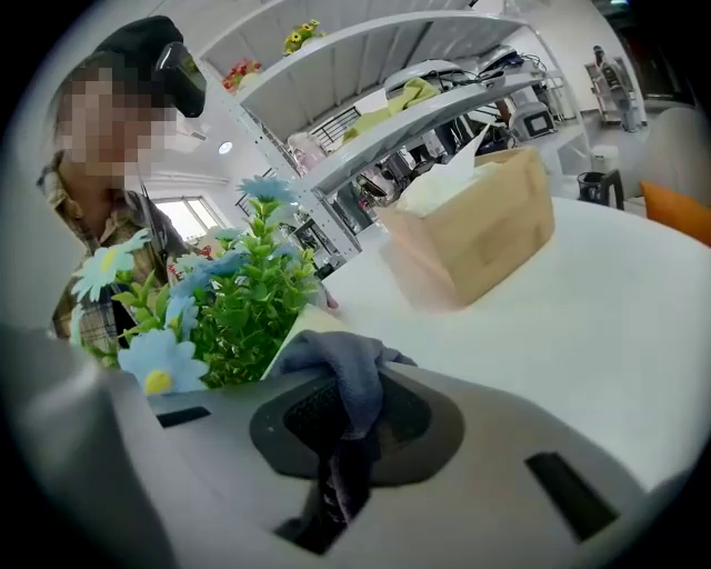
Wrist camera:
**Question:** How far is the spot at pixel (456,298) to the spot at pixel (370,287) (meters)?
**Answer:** 0.139 m

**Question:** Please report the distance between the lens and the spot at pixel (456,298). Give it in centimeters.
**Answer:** 13.8 cm

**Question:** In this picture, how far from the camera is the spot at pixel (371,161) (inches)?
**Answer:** 37.1 in

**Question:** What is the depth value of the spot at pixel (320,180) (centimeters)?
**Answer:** 48.0 cm

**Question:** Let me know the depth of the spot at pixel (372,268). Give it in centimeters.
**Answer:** 30.9 cm

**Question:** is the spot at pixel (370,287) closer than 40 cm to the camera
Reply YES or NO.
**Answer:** YES

